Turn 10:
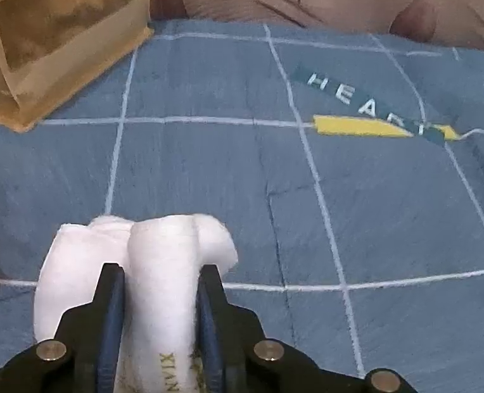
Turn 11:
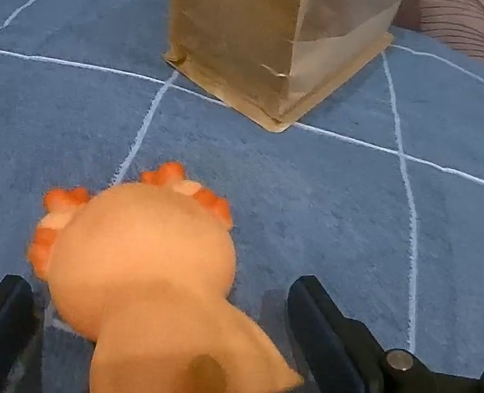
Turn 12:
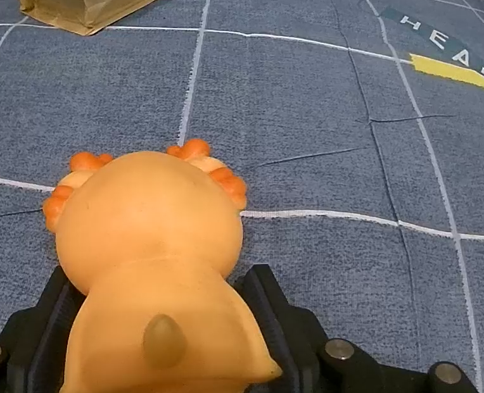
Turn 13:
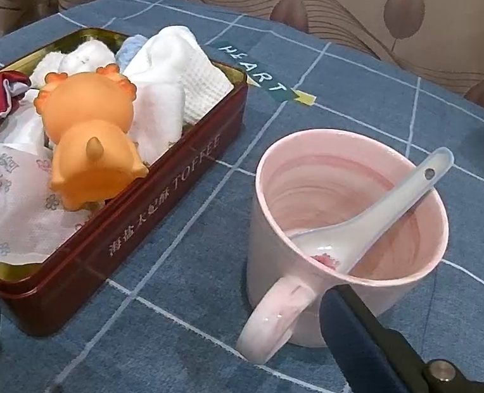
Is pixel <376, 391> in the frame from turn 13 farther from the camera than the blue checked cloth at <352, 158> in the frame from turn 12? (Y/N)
N

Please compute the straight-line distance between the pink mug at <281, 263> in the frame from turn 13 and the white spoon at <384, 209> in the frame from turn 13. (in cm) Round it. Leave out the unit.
7

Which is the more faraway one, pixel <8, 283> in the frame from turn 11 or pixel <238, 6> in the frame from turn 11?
pixel <238, 6> in the frame from turn 11

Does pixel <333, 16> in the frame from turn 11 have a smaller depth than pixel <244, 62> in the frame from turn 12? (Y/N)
Y

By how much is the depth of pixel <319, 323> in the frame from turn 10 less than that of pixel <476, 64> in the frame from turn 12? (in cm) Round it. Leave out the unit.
6

